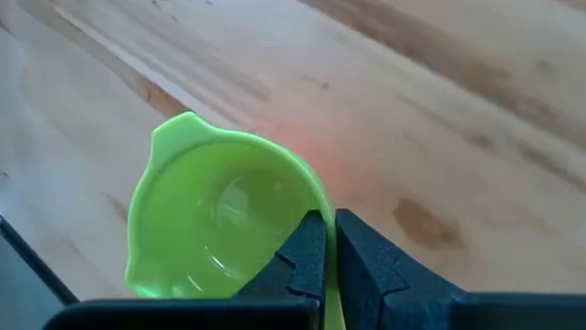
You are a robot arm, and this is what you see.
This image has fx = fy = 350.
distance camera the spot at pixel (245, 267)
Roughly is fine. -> About 13 cm.
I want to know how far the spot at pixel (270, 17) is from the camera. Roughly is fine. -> About 19 cm.
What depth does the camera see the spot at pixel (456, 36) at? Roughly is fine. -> About 15 cm.
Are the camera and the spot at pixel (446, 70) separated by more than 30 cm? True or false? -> False.
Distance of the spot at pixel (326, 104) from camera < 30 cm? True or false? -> True.
